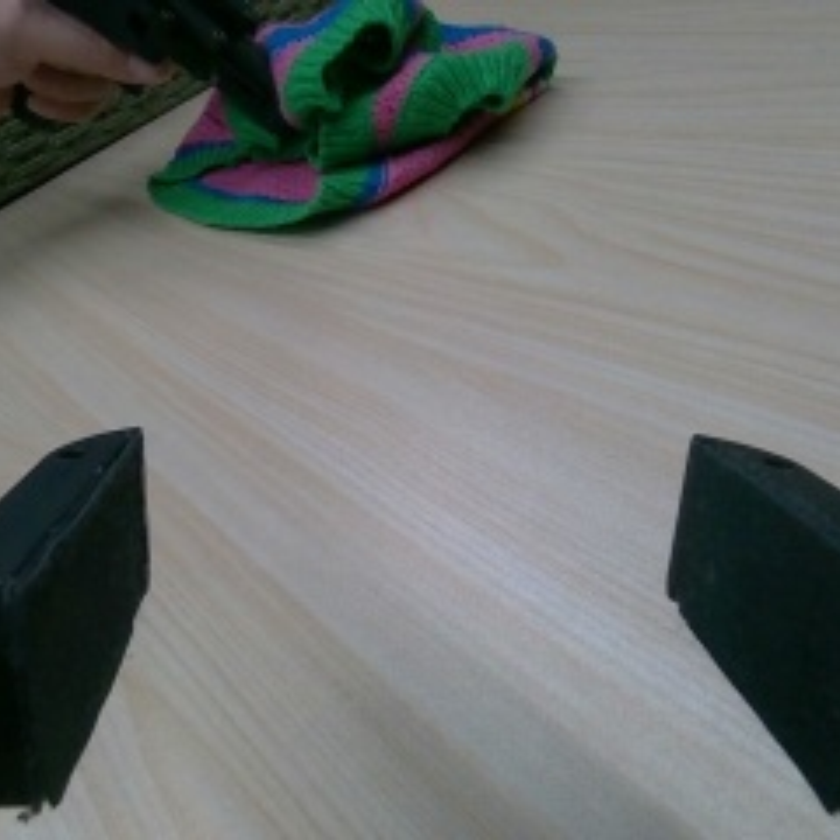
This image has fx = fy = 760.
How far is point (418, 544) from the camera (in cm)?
17.3
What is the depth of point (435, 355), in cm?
22.1
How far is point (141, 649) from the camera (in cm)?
17.6
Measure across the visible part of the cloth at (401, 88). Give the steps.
Actual size ≈ 18.7 cm
Edges: (167, 166), (549, 39)
Size in the image = √((549 - 167)² + (166 - 39)²) = 403 px
